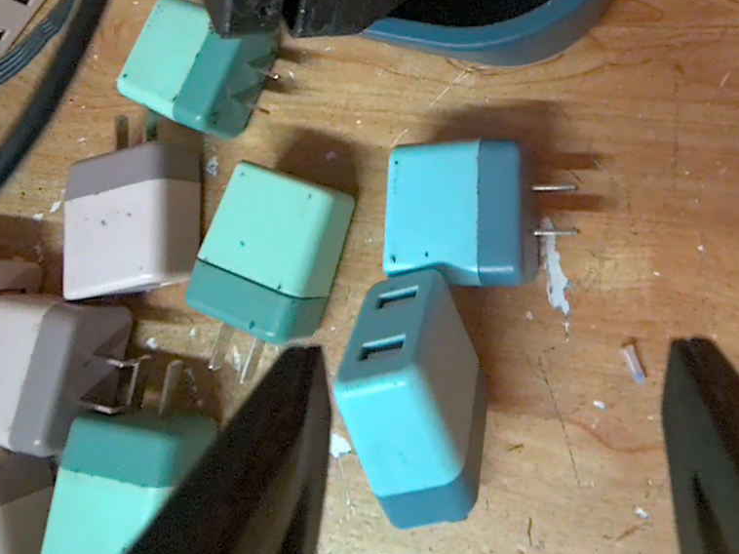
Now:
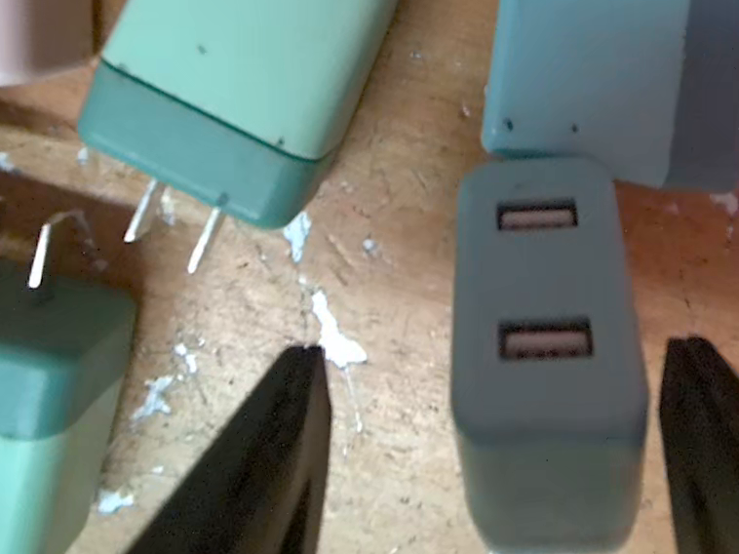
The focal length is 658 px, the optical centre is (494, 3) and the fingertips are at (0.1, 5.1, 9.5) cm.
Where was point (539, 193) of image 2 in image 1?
[401, 290]
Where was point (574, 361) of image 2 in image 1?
[394, 353]
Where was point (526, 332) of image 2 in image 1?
[366, 344]
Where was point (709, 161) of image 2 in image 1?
[500, 263]
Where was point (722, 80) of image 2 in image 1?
[501, 214]
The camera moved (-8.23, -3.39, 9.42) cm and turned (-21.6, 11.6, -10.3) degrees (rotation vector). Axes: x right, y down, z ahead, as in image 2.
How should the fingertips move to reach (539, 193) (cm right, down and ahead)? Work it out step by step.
Match in image 1: (401, 290)
Lens distortion: small
Corrected for the turn = (401, 290) rotated by (21.6, -11.6, 10.3) degrees = (244, 2)
Shift in x = 244 - 539 = -295 px
Pixels from centre = 244 - 494 = -250 px
Depth = (focal length · move right - pixels from centre · move ahead) / shift = (658 · (-8.23) - (-250) · 9.42) / (-295) = (-5415.34 - (-2355)) / (-295) = -3060.34 / (-295) = 10.4 cm
Right of the camera ≈ 0.7 cm
Down from the camera ≈ 2.8 cm
Offset = (right, down, depth) - fingertips = (0.7, 2.8, 10.4) - (0.1, 5.1, 9.5) = (0.6, -2.3, 0.9) cm
Between the fingers? no
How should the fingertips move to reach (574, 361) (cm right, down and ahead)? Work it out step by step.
Match in image 1: (394, 353)
Lens distortion: small
Corrected for the turn = (394, 353) rotated by (21.6, -11.6, 10.3) degrees = (233, 55)
Shift in x = 233 - 574 = -341 px
Pixels from centre = 233 - 494 = -261 px
Depth = (focal length · move right - pixels from centre · move ahead) / shift = (658 · (-8.23) - (-261) · 9.42) / (-341) = (-5415.34 - (-2458.62)) / (-341) = -2956.72 / (-341) = 8.7 cm
Right of the camera ≈ 1.1 cm
Down from the camera ≈ 4.4 cm
Offset = (right, down, depth) - fingertips = (1.1, 4.4, 8.7) - (0.1, 5.1, 9.5) = (1.0, -0.7, -0.8) cm
Between the fingers? yes
